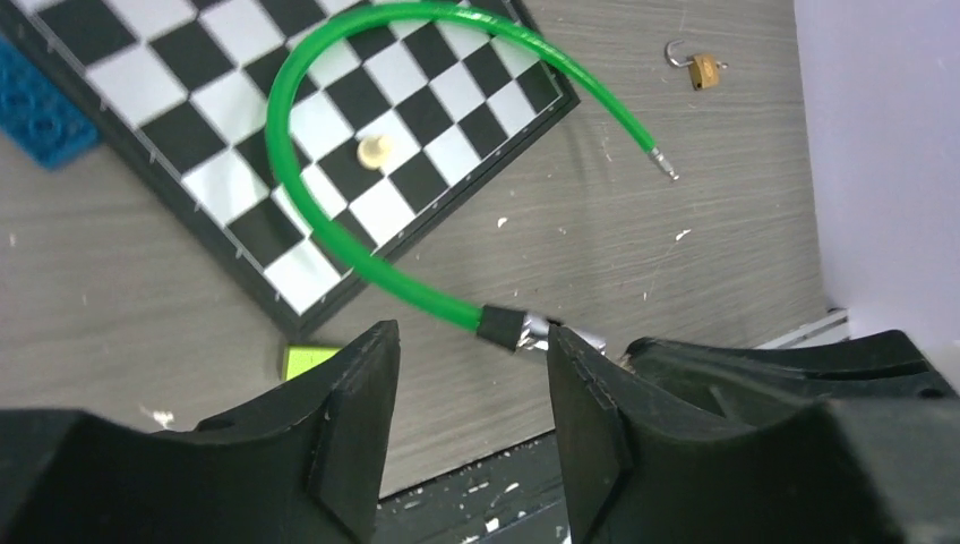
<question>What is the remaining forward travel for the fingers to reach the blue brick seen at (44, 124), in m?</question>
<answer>Around 0.145 metres.</answer>
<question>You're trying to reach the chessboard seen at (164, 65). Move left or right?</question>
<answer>Left.</answer>
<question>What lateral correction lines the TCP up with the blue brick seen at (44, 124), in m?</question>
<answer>Left 0.227 metres.</answer>
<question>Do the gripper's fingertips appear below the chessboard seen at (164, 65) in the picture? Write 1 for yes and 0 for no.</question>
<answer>1.</answer>
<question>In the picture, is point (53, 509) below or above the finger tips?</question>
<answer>Below.</answer>
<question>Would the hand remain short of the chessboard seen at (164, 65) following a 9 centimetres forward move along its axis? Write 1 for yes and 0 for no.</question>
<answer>1</answer>
